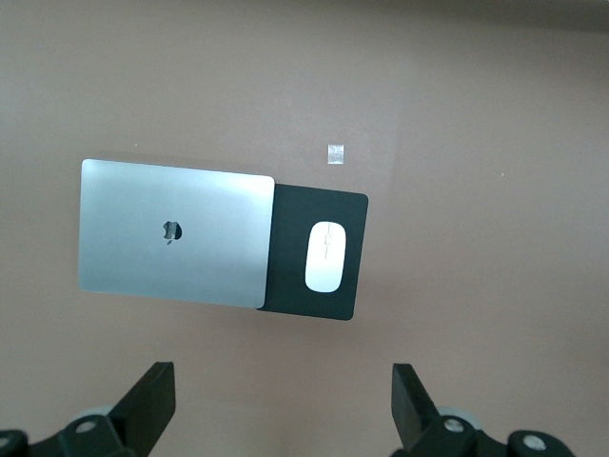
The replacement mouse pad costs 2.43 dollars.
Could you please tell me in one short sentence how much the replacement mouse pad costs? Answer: The replacement mouse pad costs 2.43 dollars.
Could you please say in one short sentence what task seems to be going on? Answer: A gripper seems to be positioned over some computer equipment, perhaps to handle or arrange it.
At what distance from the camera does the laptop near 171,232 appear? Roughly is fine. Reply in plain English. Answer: That's 581 mm.
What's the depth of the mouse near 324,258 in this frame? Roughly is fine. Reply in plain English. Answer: Depth: 593 mm.
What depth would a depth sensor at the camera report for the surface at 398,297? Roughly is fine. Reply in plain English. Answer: Maybe 599 mm.
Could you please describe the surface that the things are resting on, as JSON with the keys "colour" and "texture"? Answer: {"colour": "beige-brown", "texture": "smooth"}
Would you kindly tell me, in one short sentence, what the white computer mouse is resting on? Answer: The white mouse is on a dark mouse pad.
